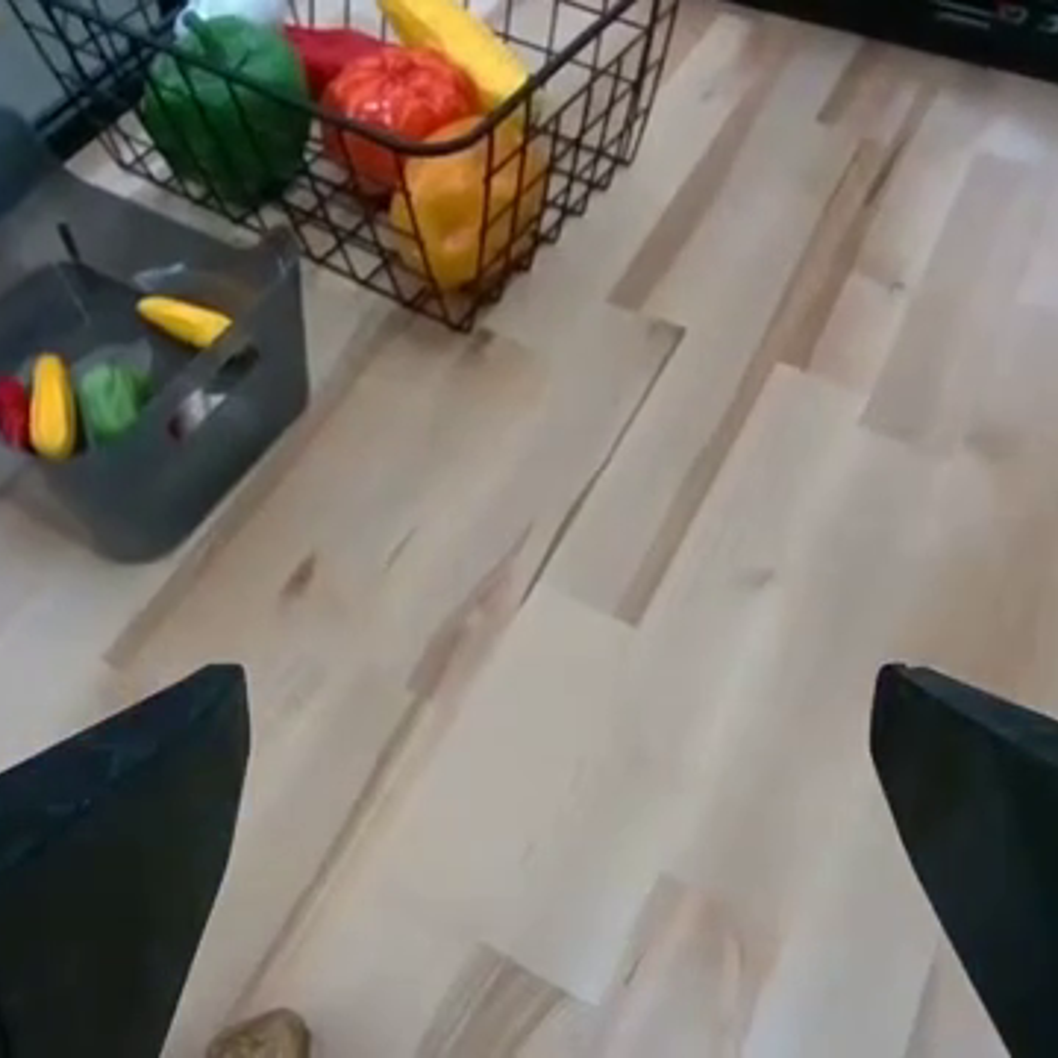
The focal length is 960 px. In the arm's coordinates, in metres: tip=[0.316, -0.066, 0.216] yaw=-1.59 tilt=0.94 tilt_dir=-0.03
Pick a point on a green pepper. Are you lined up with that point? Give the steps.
Green pepper: at (113, 386)
Where the gripper would land if lowered vertically: (502, 999)
Error right in the picture ~ -0.165 m
Error up in the picture ~ 0.233 m
Picture right, in the arm's axes = (cos(yaw), sin(yaw)) = (cos(-1.59), sin(-1.59)) = (-0.019, -1.000)
Picture up, in the arm's axes = (-sin(yaw), cos(yaw)) = (1.000, -0.019)
Move = error right * picture right + error up * picture up = -0.165 * (-0.019, -1.000) + 0.233 * (1.000, -0.019) = (0.236, 0.161) m
Target = tip + move = (0.316, -0.066) + (0.236, 0.161) = (0.552, 0.095) m
Length of the move = sqrt(0.236**2 + 0.161**2) = 0.286 m
Lined up (within 0.02 m)? 0.286 >= 0.02, so no
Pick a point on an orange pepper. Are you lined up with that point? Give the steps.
Orange pepper: at (459, 251)
Where the gripper would land if lowered vertically: (502, 999)
Error right in the picture ~ -0.018 m
Error up in the picture ~ 0.299 m
Picture right, in the arm's axes = (cos(yaw), sin(yaw)) = (cos(-1.59), sin(-1.59)) = (-0.019, -1.000)
Picture up, in the arm's axes = (-sin(yaw), cos(yaw)) = (1.000, -0.019)
Move = error right * picture right + error up * picture up = -0.018 * (-0.019, -1.000) + 0.299 * (1.000, -0.019) = (0.299, 0.012) m
Target = tip + move = (0.316, -0.066) + (0.299, 0.012) = (0.615, -0.054) m
Length of the move = sqrt(0.299**2 + 0.012**2) = 0.299 m
Lined up (within 0.02 m)? 0.299 >= 0.02, so no
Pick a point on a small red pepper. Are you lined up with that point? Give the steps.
Small red pepper: at (10, 401)
Where the gripper would land if lowered vertically: (502, 999)
Error right in the picture ~ -0.215 m
Error up in the picture ~ 0.236 m
Picture right, in the arm's axes = (cos(yaw), sin(yaw)) = (cos(-1.59), sin(-1.59)) = (-0.019, -1.000)
Picture up, in the arm's axes = (-sin(yaw), cos(yaw)) = (1.000, -0.019)
Move = error right * picture right + error up * picture up = -0.215 * (-0.019, -1.000) + 0.236 * (1.000, -0.019) = (0.240, 0.211) m
Target = tip + move = (0.316, -0.066) + (0.240, 0.211) = (0.556, 0.145) m
Length of the move = sqrt(0.240**2 + 0.211**2) = 0.320 m
Lined up (within 0.02 m)? 0.320 >= 0.02, so no
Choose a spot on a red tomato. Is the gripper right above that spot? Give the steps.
Red tomato: at (401, 89)
Where the gripper would land if lowered vertically: (502, 999)
Error right in the picture ~ -0.048 m
Error up in the picture ~ 0.391 m
Picture right, in the arm's axes = (cos(yaw), sin(yaw)) = (cos(-1.59), sin(-1.59)) = (-0.019, -1.000)
Picture up, in the arm's axes = (-sin(yaw), cos(yaw)) = (1.000, -0.019)
Move = error right * picture right + error up * picture up = -0.048 * (-0.019, -1.000) + 0.391 * (1.000, -0.019) = (0.392, 0.041) m
Target = tip + move = (0.316, -0.066) + (0.392, 0.041) = (0.708, -0.025) m
Length of the move = sqrt(0.392**2 + 0.041**2) = 0.394 m
Lined up (within 0.02 m)? 0.394 >= 0.02, so no
